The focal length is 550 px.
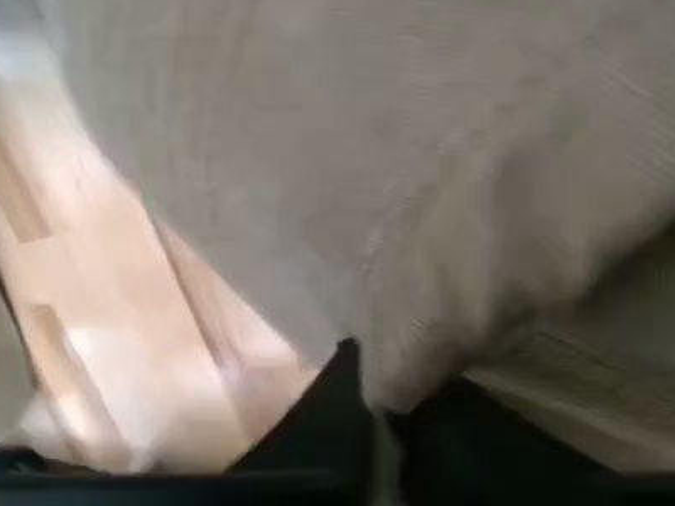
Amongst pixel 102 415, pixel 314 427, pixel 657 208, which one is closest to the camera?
pixel 314 427

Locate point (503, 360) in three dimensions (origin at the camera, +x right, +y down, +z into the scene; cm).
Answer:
(3.3, 2.2, 10.9)

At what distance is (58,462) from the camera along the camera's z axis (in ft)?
0.964

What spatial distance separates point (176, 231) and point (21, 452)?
23.0 cm

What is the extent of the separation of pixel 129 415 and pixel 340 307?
14.0 centimetres

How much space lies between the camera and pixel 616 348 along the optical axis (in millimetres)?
112

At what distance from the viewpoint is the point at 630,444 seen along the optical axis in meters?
0.109

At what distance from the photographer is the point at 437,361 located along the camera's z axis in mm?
89

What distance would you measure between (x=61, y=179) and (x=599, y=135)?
0.169m

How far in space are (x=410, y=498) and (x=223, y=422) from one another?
12.7 cm

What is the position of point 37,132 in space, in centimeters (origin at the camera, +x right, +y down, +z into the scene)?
(-10.1, -4.1, 18.4)

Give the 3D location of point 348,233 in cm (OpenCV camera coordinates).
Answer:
(0.3, -0.5, 13.3)

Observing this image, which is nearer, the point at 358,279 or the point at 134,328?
the point at 358,279

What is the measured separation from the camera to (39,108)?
0.180 m

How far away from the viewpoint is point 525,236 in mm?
105

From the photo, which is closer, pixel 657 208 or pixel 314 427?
pixel 314 427

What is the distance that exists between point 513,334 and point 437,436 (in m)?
0.041

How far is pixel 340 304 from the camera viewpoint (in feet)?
0.467

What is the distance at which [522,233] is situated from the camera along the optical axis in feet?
0.344

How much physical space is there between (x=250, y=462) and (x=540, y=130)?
0.261ft

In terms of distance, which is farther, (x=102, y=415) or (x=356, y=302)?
(x=102, y=415)

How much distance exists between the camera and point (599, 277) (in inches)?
4.21

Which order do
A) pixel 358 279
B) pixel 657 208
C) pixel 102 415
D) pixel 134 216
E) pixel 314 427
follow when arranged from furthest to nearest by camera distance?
pixel 102 415
pixel 134 216
pixel 358 279
pixel 657 208
pixel 314 427
